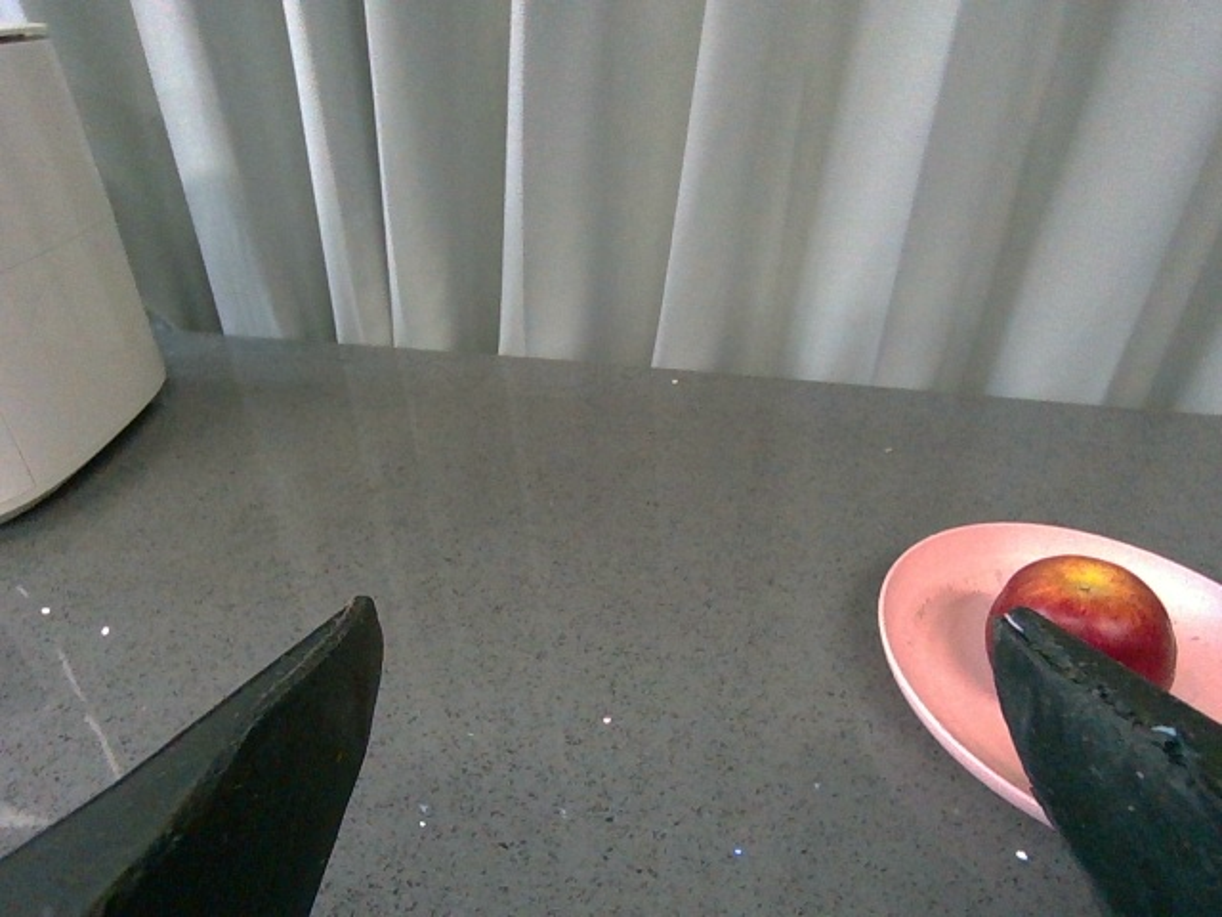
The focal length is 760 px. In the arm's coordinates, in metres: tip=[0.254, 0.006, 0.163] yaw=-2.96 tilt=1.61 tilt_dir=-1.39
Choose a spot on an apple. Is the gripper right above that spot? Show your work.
Apple: pixel (1093, 597)
Where the gripper would land: below the picture
Gap right in the picture: about 0.225 m
Gap up in the picture: about 0.208 m
Picture right, in the arm's axes = (cos(yaw), sin(yaw)) = (cos(-2.96), sin(-2.96)) = (-0.984, -0.181)
Picture up, in the arm's axes = (-sin(yaw), cos(yaw)) = (0.181, -0.984)
Move = gap right * picture right + gap up * picture up = 0.225 * (-0.984, -0.181) + 0.208 * (0.181, -0.984) = (-0.184, -0.245) m
Goal = tip + move = (0.254, 0.006) + (-0.184, -0.245) = (0.070, -0.239) m
Distance to move = sqrt((-0.184)^2 + (-0.245)^2) = 0.306 m
Lined up (within 0.02 m)? 0.306 >= 0.02, so no
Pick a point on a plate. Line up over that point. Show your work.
Plate: pixel (944, 583)
Where the gripper would land: below the picture
Gap right in the picture: about 0.203 m
Gap up in the picture: about 0.297 m
Picture right, in the arm's axes = (cos(yaw), sin(yaw)) = (cos(-2.96), sin(-2.96)) = (-0.984, -0.181)
Picture up, in the arm's axes = (-sin(yaw), cos(yaw)) = (0.181, -0.984)
Move = gap right * picture right + gap up * picture up = 0.203 * (-0.984, -0.181) + 0.297 * (0.181, -0.984) = (-0.146, -0.329) m
Goal = tip + move = (0.254, 0.006) + (-0.146, -0.329) = (0.108, -0.323) m
Distance to move = sqrt((-0.146)^2 + (-0.329)^2) = 0.360 m
Already lined up (within 0.02 m)? 0.360 >= 0.02, so no
